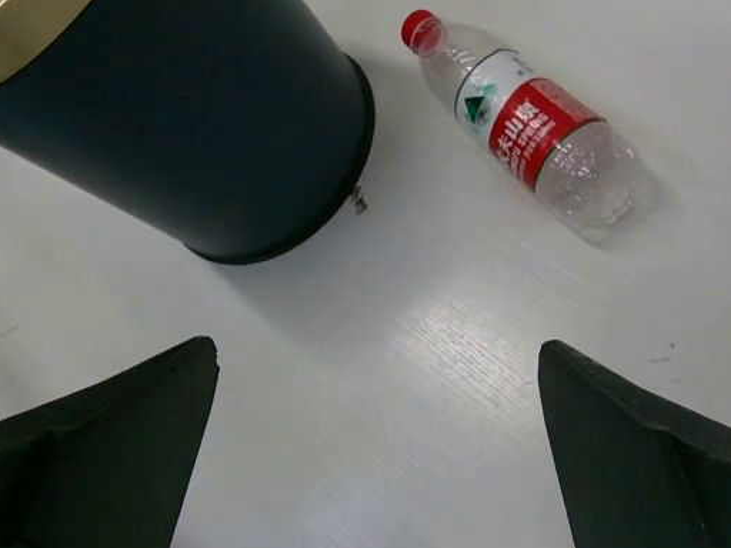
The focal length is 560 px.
For this image, determine the depth of the point at 501,183. Use millimetres. Looks like 412 millimetres.
How far off is the point at 281,183 from the red-label bottle at 534,127 (millimetres)? approx 187 millimetres
Between the point at 314,144 and the point at 26,211, what's the distance (millimetres)? They're about 441 millimetres apart.
The red-label bottle at 534,127 or the point at 281,183: which one is farther away from the camera? the point at 281,183
Compare the depth of the point at 314,144 and the point at 24,122. Which is farther? Probably the point at 314,144.
the camera and the point at 593,324 less than 200 millimetres apart? (Y/N) N
Of the two, the point at 503,93 and the point at 26,211, which one is farther back? Farther: the point at 26,211
